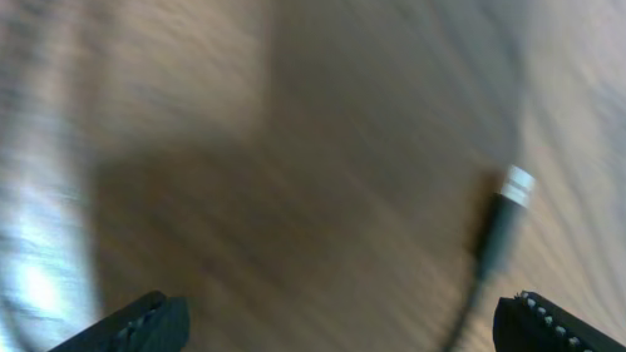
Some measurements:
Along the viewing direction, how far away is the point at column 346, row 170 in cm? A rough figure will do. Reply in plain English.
The distance from the camera to the point at column 346, row 170 comes out to 13cm.

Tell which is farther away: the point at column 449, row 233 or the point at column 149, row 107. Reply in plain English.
Between the point at column 449, row 233 and the point at column 149, row 107, the object deeper in the scene is the point at column 449, row 233.

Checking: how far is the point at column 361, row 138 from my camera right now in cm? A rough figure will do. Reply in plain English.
The camera sees the point at column 361, row 138 at a depth of 13cm.

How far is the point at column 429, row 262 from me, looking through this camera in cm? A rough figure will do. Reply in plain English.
In this image, the depth of the point at column 429, row 262 is roughly 15cm.

